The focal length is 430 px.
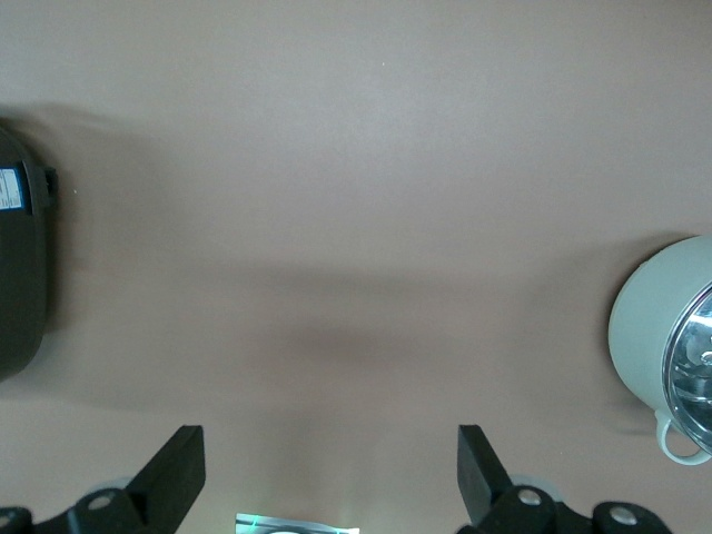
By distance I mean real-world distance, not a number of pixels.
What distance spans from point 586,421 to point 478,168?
0.40 m

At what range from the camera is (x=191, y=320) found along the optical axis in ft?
2.00

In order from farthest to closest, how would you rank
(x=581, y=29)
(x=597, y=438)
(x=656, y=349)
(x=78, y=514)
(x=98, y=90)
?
(x=597, y=438) → (x=98, y=90) → (x=581, y=29) → (x=656, y=349) → (x=78, y=514)

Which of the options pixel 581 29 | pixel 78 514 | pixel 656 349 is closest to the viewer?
pixel 78 514

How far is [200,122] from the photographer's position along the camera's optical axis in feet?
1.81

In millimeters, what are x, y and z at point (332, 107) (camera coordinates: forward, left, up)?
(541, 34, 207)

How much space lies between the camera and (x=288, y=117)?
1.790 feet

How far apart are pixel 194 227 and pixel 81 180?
161mm

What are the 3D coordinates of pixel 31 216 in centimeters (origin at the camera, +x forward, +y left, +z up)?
(51.7, 39.7, 6.7)

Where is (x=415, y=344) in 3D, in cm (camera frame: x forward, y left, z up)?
(60.5, -7.8, -10.2)

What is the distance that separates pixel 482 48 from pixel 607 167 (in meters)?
0.22

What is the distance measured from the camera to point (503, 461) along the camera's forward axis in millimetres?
640

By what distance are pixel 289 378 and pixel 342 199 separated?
0.27 m

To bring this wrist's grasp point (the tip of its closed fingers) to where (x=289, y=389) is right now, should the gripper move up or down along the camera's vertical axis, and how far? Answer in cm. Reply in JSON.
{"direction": "down", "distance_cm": 11.0}

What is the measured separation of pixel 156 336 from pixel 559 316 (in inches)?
22.35

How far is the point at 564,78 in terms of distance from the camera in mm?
525

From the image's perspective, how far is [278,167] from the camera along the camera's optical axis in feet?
1.84

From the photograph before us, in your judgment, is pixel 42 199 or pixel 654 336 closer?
pixel 654 336

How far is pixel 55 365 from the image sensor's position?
0.63 meters

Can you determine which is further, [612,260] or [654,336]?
[612,260]

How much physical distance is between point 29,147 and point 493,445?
0.76m

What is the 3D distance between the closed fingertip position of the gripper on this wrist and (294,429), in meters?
0.52

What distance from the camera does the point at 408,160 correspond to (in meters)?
0.55

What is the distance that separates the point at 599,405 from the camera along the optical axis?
616mm

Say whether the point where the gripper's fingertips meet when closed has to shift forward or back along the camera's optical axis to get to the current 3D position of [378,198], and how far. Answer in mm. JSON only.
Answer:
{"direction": "forward", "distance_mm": 399}

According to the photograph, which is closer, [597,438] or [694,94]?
[694,94]

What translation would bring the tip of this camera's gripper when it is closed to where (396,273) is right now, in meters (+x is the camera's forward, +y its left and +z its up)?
(0.420, -0.060, 0.061)
